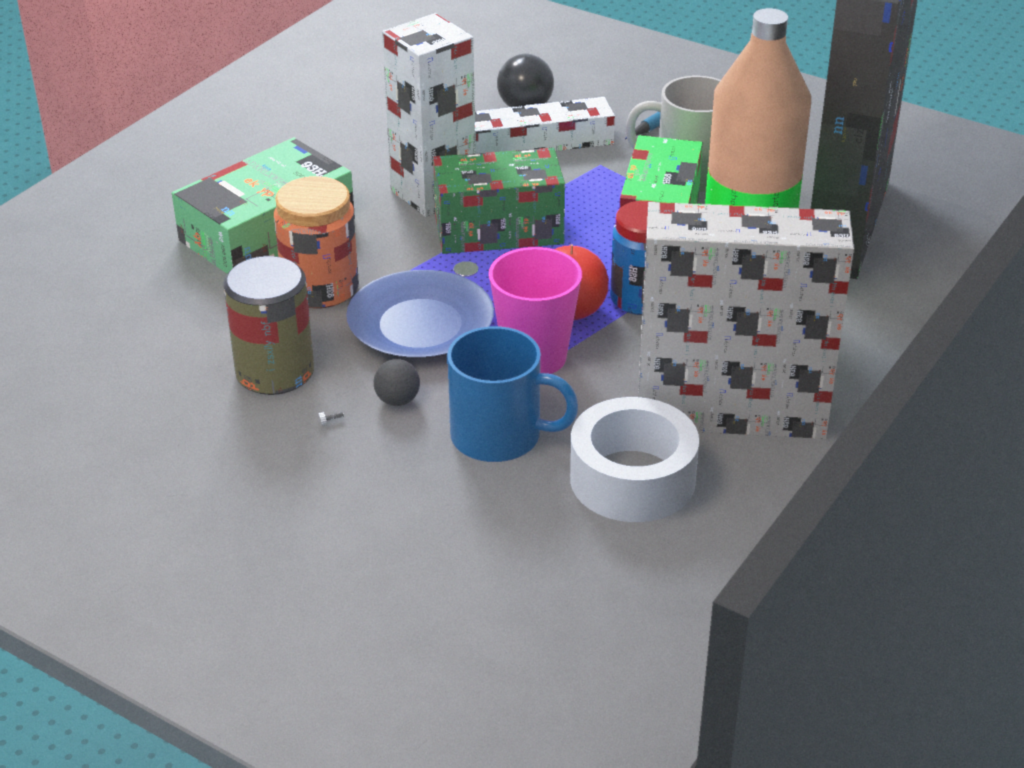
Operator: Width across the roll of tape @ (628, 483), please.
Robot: 0.11 m
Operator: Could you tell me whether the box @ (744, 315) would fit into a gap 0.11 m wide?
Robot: no
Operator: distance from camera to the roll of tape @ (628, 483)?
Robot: 1.42 m
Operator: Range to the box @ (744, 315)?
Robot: 1.45 m
